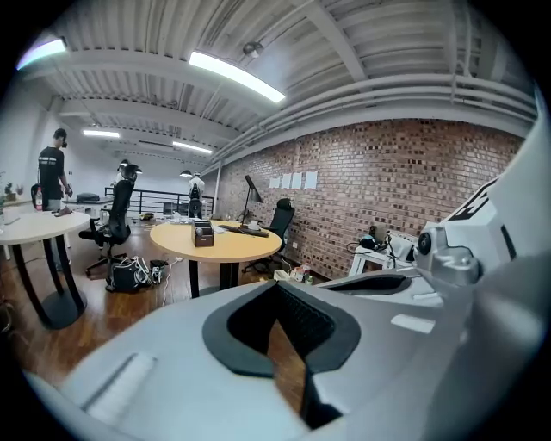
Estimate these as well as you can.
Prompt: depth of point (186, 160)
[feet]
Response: 14.3

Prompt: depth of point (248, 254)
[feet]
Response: 2.2

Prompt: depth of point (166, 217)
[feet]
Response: 12.0

